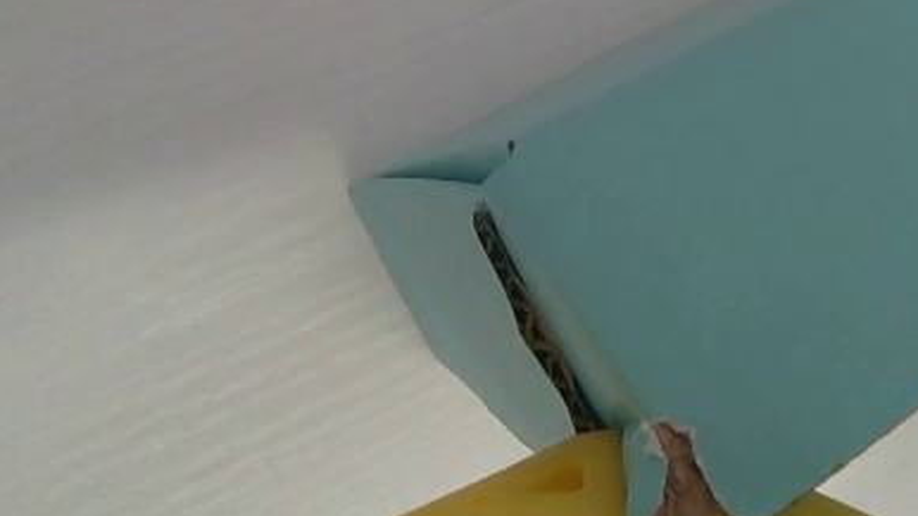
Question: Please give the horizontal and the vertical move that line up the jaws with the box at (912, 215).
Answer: 1.0 in to the right; 1.2 in up

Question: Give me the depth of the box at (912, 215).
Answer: About 3.1 in

